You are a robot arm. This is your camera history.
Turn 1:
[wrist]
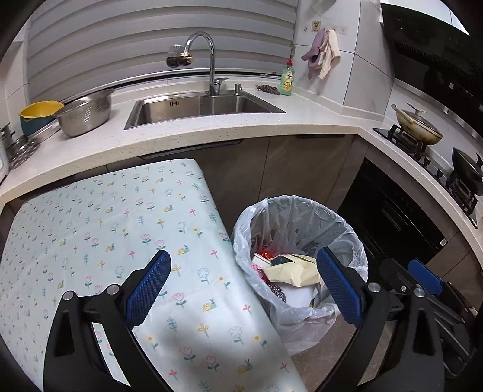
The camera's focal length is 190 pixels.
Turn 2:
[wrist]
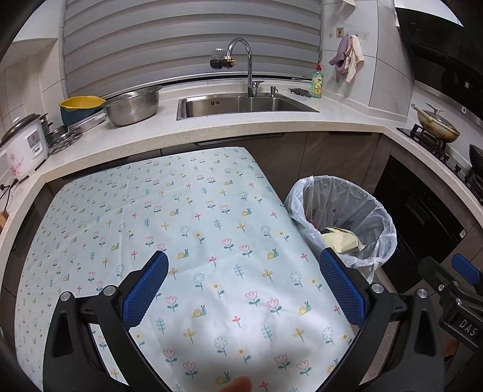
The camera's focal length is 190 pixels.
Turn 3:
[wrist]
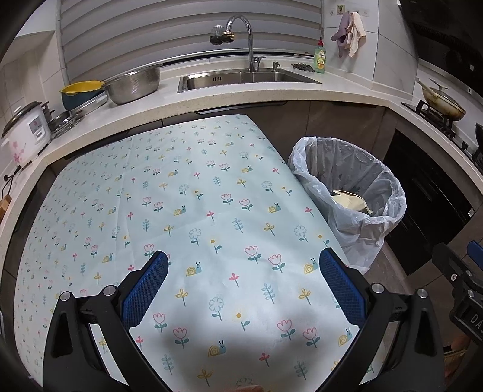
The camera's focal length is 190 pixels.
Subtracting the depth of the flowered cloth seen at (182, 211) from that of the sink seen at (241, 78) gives 60.5 cm.
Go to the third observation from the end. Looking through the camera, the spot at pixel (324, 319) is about 21.2 cm away.
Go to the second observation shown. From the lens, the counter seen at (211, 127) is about 50.7 cm away.
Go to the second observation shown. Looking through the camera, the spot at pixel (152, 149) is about 48.8 cm away.
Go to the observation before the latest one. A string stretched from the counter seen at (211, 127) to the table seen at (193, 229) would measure 32.4 cm.
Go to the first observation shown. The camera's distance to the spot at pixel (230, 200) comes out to 70.1 cm.
